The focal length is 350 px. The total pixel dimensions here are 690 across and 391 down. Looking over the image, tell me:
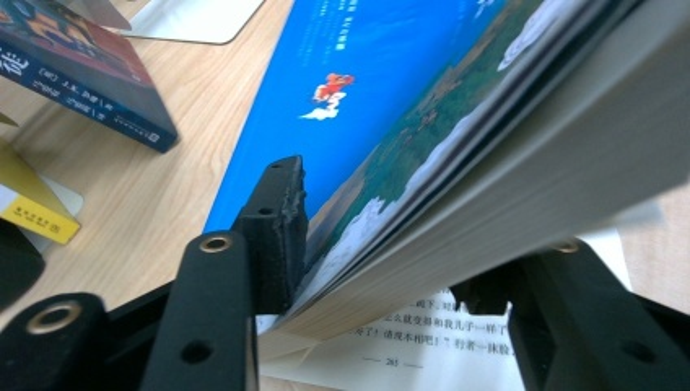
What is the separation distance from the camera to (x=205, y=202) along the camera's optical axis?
0.671 ft

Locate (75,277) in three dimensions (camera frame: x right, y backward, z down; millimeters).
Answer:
(-151, -196, 46)

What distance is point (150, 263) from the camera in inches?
7.50

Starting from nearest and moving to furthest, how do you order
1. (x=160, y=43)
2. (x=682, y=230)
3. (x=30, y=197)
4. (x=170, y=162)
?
1. (x=682, y=230)
2. (x=30, y=197)
3. (x=170, y=162)
4. (x=160, y=43)

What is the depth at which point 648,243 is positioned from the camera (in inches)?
5.74

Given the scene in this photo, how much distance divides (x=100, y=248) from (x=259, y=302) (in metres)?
0.165

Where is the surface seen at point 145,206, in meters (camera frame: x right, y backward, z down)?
(-0.120, -0.212, 0.006)

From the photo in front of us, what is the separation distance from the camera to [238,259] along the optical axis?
0.069 meters

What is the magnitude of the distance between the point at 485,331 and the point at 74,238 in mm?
232

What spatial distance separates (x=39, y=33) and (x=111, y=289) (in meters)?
0.148

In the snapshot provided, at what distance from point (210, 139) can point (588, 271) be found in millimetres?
219

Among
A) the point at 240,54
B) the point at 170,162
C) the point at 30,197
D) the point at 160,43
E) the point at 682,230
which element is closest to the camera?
the point at 682,230

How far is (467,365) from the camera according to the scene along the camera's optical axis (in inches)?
5.36

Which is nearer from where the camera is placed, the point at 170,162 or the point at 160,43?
the point at 170,162

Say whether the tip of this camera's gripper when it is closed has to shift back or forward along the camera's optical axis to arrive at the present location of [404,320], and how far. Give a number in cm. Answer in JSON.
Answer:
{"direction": "forward", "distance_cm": 3.7}

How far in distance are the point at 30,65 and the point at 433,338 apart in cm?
22.0

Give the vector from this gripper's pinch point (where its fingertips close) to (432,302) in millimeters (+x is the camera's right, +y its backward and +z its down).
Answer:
(27, -38, 43)

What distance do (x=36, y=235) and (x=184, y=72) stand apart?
0.151 meters

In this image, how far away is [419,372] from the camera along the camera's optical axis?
0.138m

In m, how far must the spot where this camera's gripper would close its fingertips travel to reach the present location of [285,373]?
0.089

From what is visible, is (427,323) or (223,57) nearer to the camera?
(427,323)

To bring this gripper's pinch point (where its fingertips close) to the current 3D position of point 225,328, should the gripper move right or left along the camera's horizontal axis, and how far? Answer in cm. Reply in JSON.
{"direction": "left", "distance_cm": 2.8}

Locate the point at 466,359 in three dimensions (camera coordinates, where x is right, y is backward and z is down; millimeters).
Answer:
(47, -137, 64)

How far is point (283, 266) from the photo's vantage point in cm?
8.6

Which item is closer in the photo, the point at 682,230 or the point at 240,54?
the point at 682,230

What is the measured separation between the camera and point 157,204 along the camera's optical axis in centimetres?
21.1

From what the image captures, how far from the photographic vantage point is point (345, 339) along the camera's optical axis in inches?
5.90
